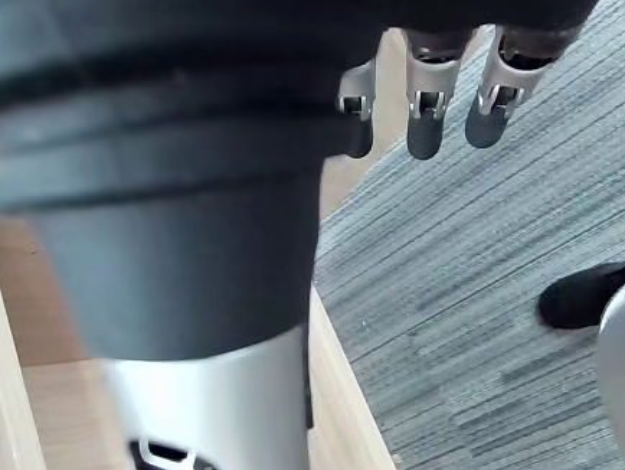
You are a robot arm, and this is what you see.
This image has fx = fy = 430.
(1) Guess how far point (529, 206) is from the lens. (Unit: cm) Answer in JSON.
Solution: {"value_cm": 55.3}
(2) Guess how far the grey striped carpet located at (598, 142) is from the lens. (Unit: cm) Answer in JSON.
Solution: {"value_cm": 51.5}
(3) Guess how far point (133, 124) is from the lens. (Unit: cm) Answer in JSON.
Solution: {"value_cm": 4.9}
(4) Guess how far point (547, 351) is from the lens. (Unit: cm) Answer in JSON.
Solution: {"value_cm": 51.9}
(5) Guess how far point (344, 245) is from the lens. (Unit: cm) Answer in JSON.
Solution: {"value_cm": 70.3}
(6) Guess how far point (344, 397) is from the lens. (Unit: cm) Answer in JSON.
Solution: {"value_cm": 62.6}
